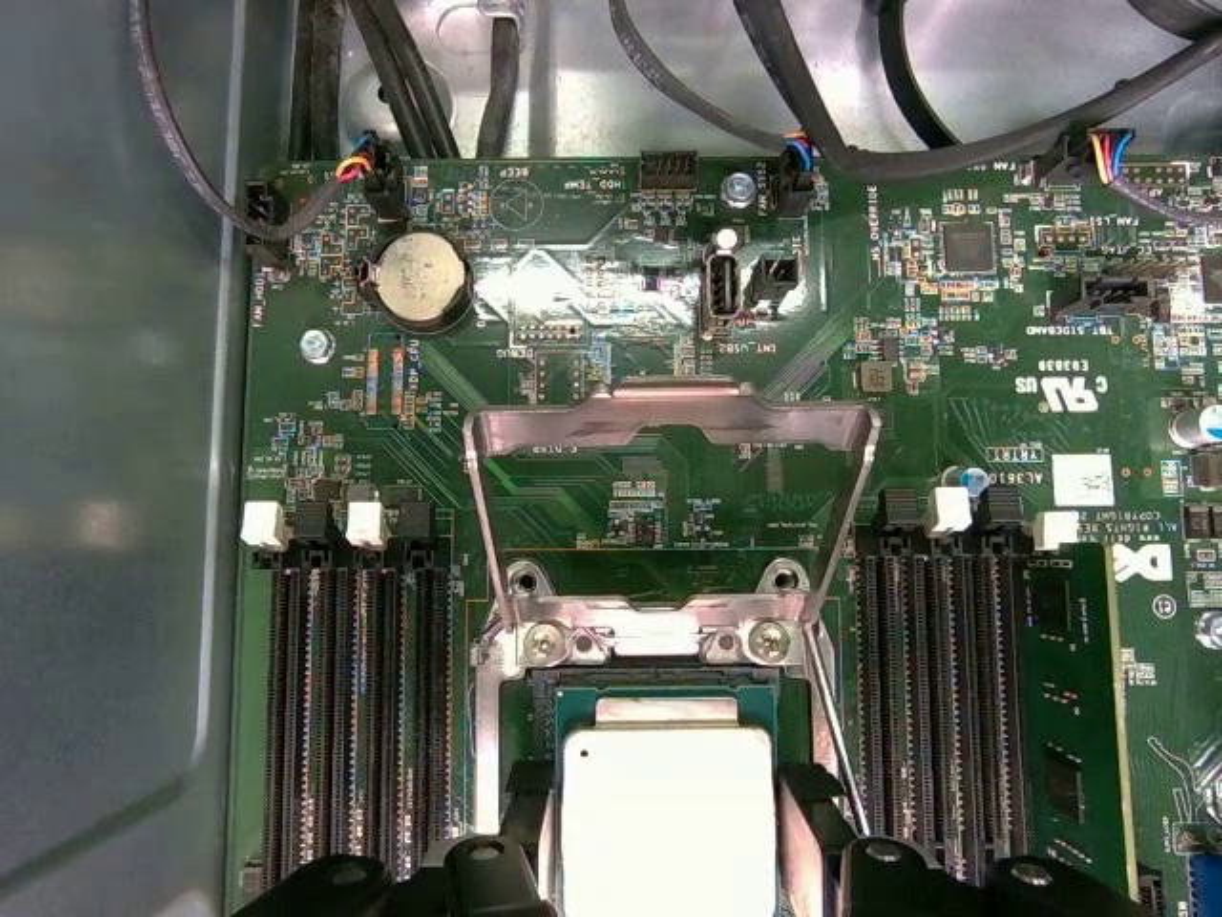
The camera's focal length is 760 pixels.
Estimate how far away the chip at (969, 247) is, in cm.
18.2
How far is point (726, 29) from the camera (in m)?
0.192
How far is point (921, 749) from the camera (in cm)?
15.6
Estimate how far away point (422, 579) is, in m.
0.160
